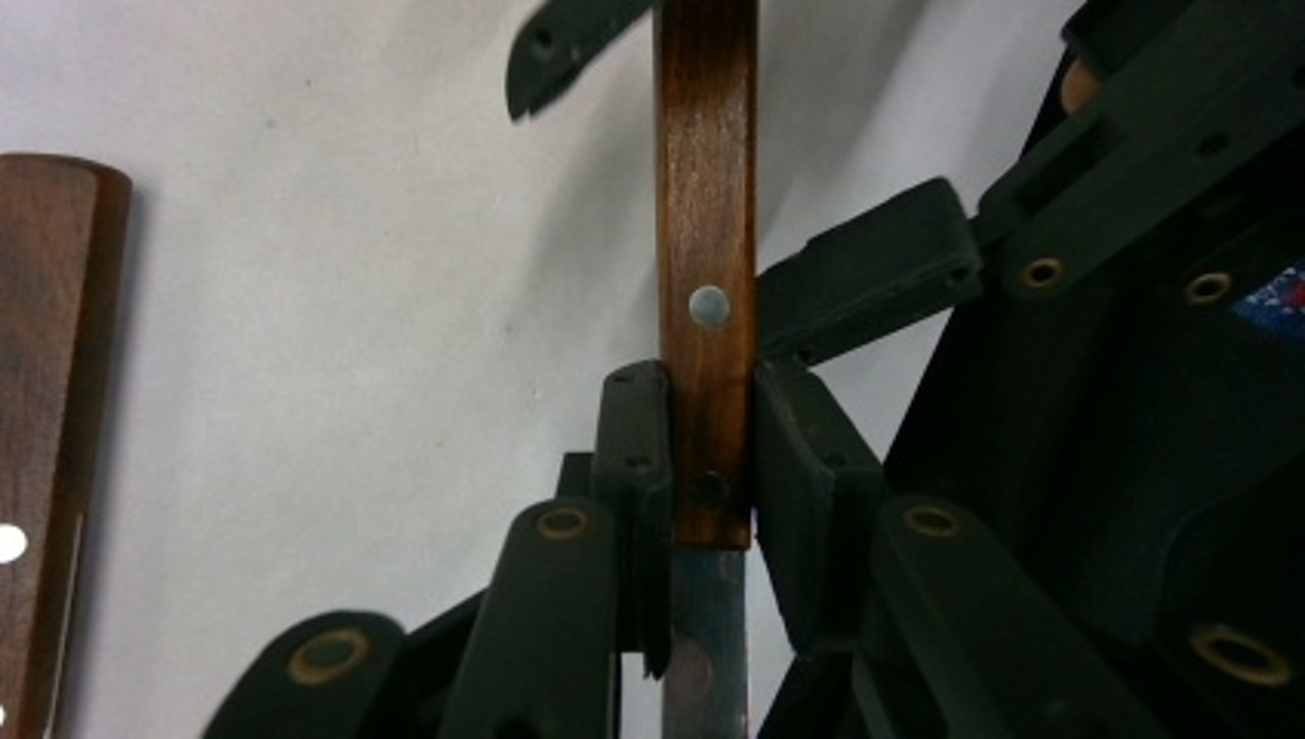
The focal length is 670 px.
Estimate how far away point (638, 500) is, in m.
0.068
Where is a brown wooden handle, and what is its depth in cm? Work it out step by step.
Location: (66, 195)
Endpoints: (64, 158), (64, 651)
Size in pixels = 651 − 158 = 493 px
Physical size ≈ 8.0 cm
Distance = focal length × physical size / size in pixels = 670 × 8.0 / 493 = 10.9 cm
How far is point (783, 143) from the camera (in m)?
0.147
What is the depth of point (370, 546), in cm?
12.5
